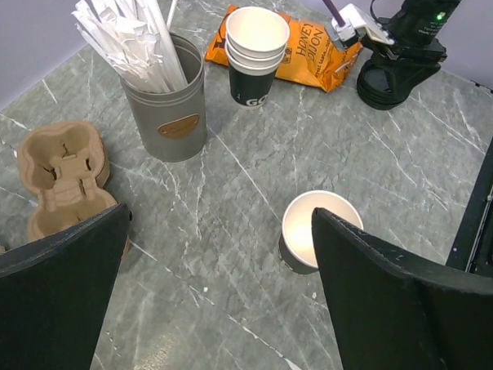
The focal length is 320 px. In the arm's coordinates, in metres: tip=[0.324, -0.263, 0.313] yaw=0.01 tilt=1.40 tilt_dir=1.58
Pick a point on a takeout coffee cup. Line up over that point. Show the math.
Takeout coffee cup: at (296, 247)
Where the gripper would land: (219, 304)
Error right in the image ≈ 0.081 m
Error up in the image ≈ 0.045 m
Image right, in the arm's axes = (cos(yaw), sin(yaw)) = (cos(0.01), sin(0.01)) = (1.000, 0.010)
Image up, in the arm's axes = (-sin(yaw), cos(yaw)) = (-0.010, 1.000)
Move = error right * image right + error up * image up = 0.081 * (1.000, 0.010) + 0.045 * (-0.010, 1.000) = (0.081, 0.046) m
New position = tip + move = (0.324, -0.263) + (0.081, 0.046) = (0.405, -0.217) m
Distance to move = sqrt(0.081^2 + 0.046^2) = 0.093 m
Lined up before the move (within 0.02 m)? 0.093 >= 0.02, so no
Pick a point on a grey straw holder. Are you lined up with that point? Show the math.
Grey straw holder: at (170, 120)
Where the gripper would land: (219, 304)
Error right in the image ≈ -0.069 m
Error up in the image ≈ 0.202 m
Image right, in the arm's axes = (cos(yaw), sin(yaw)) = (cos(0.01), sin(0.01)) = (1.000, 0.010)
Image up, in the arm's axes = (-sin(yaw), cos(yaw)) = (-0.010, 1.000)
Move = error right * image right + error up * image up = -0.069 * (1.000, 0.010) + 0.202 * (-0.010, 1.000) = (-0.071, 0.201) m
New position = tip + move = (0.324, -0.263) + (-0.071, 0.201) = (0.253, -0.062) m
Distance to move = sqrt((-0.071)^2 + 0.201^2) = 0.213 m
Lined up (within 0.02 m)? 0.213 >= 0.02, so no
